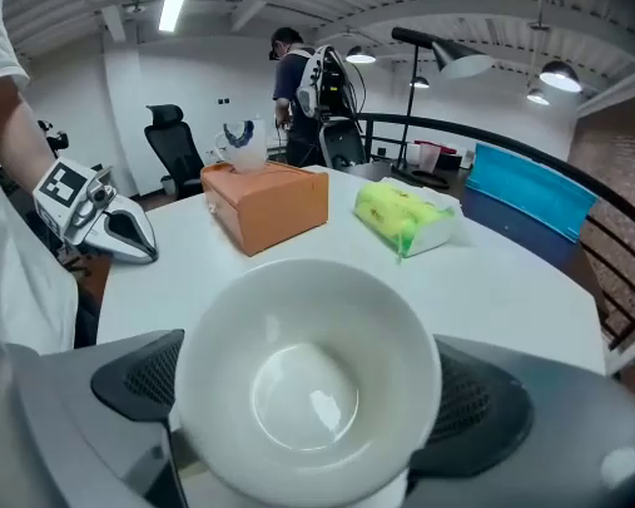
By my estimate, point (133, 321) is 14.5 cm from the camera.
Comparing point (451, 274) and point (182, 83), the smaller distance from the camera belongs to point (451, 274).
Seen from the camera, point (149, 291) lies at a depth of 18.0 cm.
Point (213, 109) sits 258.4 cm from the camera.
The camera is separated from point (202, 210) by 35.3 cm.
The depth of point (407, 218) is 23.1 cm.
The straight-line distance between point (202, 210) and point (451, 274) is 45.5 cm.
